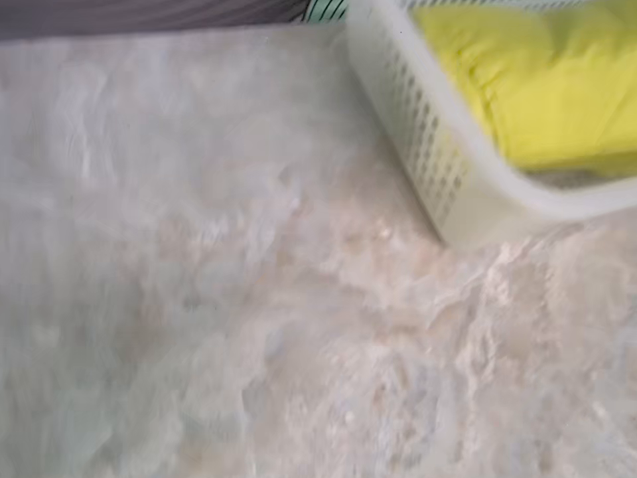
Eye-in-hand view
[request] Say how much deeper the spot at (444, 220) sits than the spot at (507, 455). (Unit: millimetres) Leave out the unit.
[reply] 45
[request] Calculate the distance from the spot at (507, 455) to the spot at (18, 229). (Unit: millimetres) Leave out the unit.
[reply] 315
[request] What is the depth value of the spot at (18, 229) in millimetres? Leave out the unit.
[reply] 262
[request] depth check: the spot at (539, 360) beyond the spot at (227, 125)? Write 1 for yes and 0 for no.
[reply] 0
[request] Between the spot at (547, 52) and the spot at (444, 220), how far is it in millimetres? Leave out the unit.
[reply] 110
[request] Find the depth of the spot at (474, 317). (Unit: millimetres) Leave out the unit.
[reply] 294
